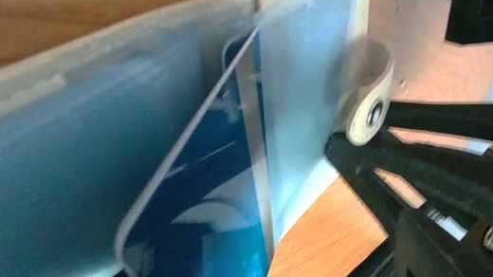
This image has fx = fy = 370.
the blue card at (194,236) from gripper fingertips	3 centimeters
